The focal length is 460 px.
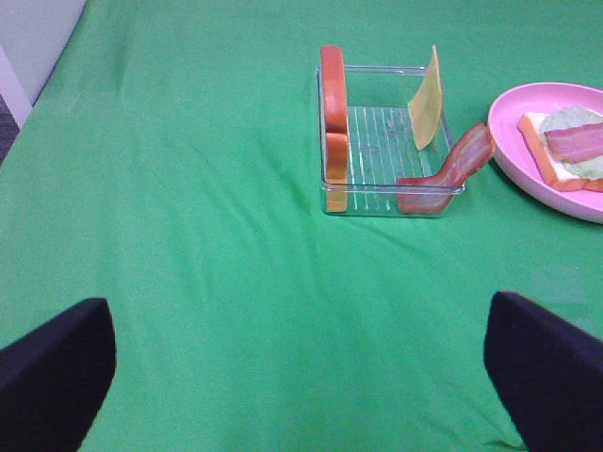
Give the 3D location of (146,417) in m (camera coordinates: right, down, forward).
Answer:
(-0.108, 0.150, 0.331)

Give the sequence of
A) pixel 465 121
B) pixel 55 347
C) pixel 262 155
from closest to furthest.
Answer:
1. pixel 55 347
2. pixel 262 155
3. pixel 465 121

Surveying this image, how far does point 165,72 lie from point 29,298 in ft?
1.087

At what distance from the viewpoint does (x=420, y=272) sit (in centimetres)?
41.9

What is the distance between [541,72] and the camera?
0.634 metres

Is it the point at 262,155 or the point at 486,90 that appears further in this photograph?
the point at 486,90

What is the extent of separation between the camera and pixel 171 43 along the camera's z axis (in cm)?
64.4

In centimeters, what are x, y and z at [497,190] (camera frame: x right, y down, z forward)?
(20.7, -1.5, 48.9)

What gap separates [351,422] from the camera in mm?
335

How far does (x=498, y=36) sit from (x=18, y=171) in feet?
2.141

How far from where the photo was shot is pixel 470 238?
1.467 feet

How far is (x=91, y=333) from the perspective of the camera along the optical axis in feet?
0.352

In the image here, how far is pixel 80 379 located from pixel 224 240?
13.02 inches

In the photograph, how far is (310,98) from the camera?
0.578 meters

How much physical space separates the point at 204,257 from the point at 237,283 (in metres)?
0.042

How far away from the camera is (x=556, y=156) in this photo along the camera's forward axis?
485 millimetres

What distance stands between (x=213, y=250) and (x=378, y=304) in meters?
0.155

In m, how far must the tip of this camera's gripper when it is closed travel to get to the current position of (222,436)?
0.247

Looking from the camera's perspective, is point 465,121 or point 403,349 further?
point 465,121

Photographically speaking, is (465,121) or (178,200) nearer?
(178,200)

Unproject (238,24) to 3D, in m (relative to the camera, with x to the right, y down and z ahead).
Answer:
(-0.089, -0.266, 0.684)

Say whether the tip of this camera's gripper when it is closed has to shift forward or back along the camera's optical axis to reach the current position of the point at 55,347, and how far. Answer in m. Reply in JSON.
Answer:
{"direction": "back", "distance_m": 0.028}

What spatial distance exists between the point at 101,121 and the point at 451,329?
0.430 m

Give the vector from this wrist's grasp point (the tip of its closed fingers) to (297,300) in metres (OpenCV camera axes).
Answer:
(-0.002, 0.049, 0.274)

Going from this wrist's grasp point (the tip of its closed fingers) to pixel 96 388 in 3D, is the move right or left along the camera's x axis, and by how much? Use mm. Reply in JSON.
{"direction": "left", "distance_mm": 48}

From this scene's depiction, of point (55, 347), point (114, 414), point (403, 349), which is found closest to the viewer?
point (55, 347)

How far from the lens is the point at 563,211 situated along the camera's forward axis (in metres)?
0.460
